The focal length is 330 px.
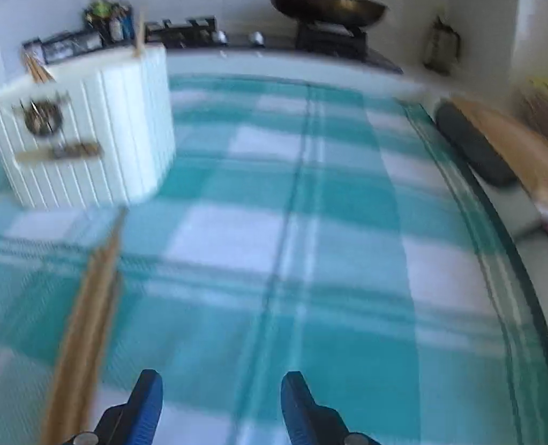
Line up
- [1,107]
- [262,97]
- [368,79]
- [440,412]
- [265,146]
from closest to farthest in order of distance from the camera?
[440,412], [1,107], [265,146], [262,97], [368,79]

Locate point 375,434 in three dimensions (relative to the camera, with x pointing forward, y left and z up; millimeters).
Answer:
(137, -57, -103)

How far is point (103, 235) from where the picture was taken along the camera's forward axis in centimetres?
23.9

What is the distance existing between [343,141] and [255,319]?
0.971 feet

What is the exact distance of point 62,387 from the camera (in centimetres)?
13.4

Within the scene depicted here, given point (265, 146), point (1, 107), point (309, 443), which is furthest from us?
point (265, 146)

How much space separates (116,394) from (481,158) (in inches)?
16.56

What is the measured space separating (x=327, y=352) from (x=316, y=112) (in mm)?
406

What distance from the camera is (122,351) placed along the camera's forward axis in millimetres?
162

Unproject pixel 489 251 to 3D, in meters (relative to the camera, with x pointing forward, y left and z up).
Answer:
(0.260, -0.203, -0.015)

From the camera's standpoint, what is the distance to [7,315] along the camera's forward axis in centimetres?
16.8

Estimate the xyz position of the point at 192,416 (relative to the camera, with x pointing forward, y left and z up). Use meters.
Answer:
(0.137, 0.039, -0.095)

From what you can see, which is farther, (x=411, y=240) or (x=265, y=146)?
(x=265, y=146)

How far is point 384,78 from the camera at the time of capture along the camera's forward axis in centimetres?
58.9

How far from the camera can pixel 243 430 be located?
135 millimetres

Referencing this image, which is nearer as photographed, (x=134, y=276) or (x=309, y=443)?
(x=309, y=443)

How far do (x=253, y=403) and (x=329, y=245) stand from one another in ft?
0.443

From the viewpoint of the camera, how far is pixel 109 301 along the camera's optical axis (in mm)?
185

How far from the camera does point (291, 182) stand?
1.040ft

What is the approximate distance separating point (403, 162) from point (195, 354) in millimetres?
335

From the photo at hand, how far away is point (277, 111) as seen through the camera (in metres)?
0.486

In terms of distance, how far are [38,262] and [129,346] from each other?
120 mm
